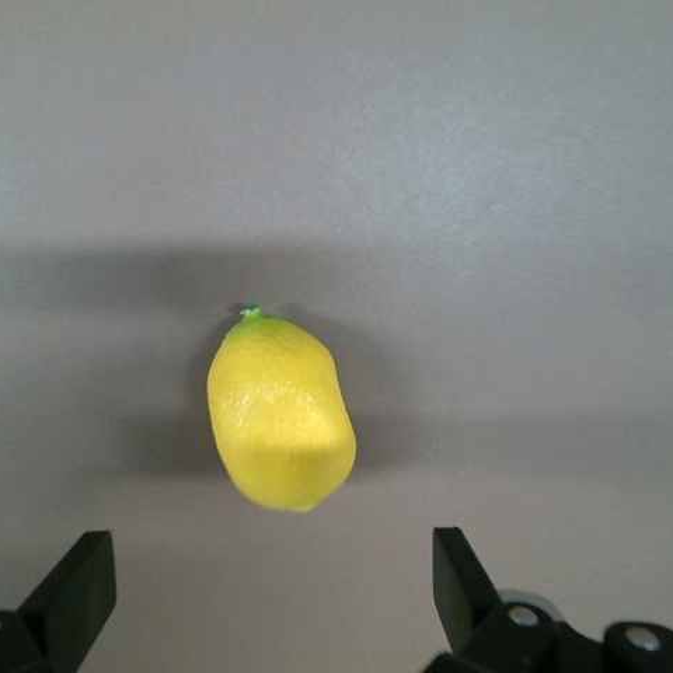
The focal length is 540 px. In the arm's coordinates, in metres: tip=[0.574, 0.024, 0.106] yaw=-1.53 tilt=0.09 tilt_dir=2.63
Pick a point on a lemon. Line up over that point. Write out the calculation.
Lemon: pixel (283, 431)
Where the gripper would land: (288, 464)
Gap right in the image ≈ -0.001 m
Gap up in the image ≈ 0.014 m
Image right, in the arm's axes = (cos(yaw), sin(yaw)) = (cos(-1.53), sin(-1.53)) = (0.041, -0.999)
Image up, in the arm's axes = (-sin(yaw), cos(yaw)) = (0.999, 0.041)
Move = gap right * image right + gap up * image up = -0.001 * (0.041, -0.999) + 0.014 * (0.999, 0.041) = (0.014, 0.002) m
Goal = tip + move = (0.574, 0.024) + (0.014, 0.002) = (0.588, 0.026) m
Length of the move = sqrt(0.014^2 + 0.002^2) = 0.014 m
Lined up to begin with (within 0.02 m)? 0.014 < 0.02, so yes
